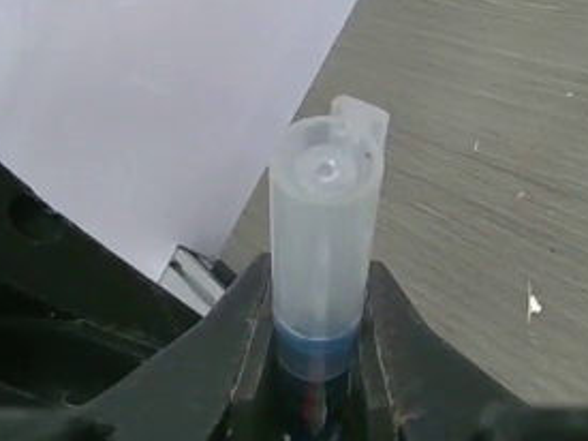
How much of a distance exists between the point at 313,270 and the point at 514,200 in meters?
0.404

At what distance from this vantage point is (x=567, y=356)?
1.377ft

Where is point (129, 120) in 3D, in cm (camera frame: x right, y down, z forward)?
(-13.9, -8.5, 71.3)

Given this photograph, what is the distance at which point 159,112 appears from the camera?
28.48 inches

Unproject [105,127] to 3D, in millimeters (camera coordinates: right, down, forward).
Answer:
(-157, -78, 707)

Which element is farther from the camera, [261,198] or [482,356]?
[261,198]

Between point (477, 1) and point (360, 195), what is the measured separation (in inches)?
20.60

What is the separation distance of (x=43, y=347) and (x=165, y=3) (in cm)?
60.0

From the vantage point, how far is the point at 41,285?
0.129m

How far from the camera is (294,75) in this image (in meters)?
0.773

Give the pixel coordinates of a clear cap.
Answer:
[328,200]

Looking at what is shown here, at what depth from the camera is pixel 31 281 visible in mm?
128

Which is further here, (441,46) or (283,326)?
(441,46)

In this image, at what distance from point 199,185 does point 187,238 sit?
5.1 centimetres

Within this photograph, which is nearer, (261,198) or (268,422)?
(268,422)

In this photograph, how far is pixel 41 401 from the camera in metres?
0.128

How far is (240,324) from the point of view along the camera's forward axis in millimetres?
109

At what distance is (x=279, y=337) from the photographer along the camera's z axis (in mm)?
112
